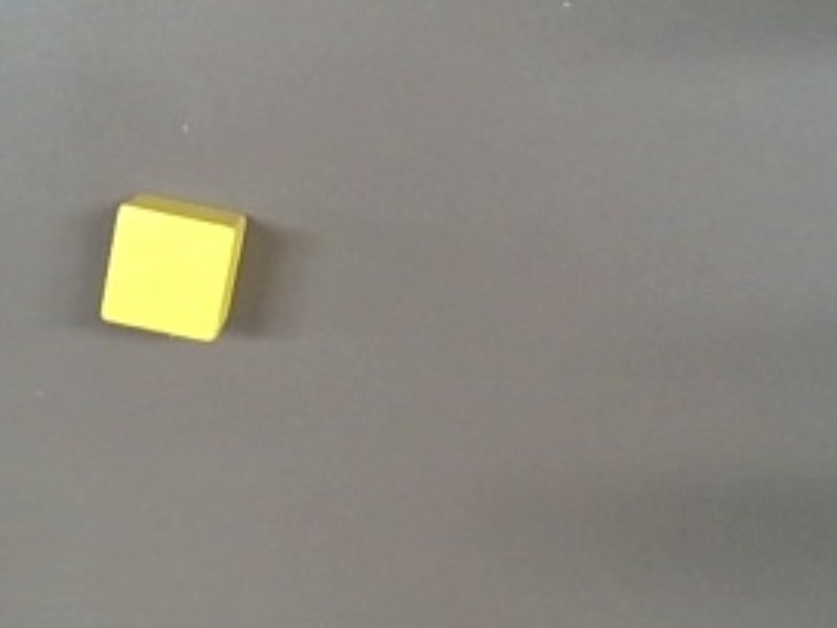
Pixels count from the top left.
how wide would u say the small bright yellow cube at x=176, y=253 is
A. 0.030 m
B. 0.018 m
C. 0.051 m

C

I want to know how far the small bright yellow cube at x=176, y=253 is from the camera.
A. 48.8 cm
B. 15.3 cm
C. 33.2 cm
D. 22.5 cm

A

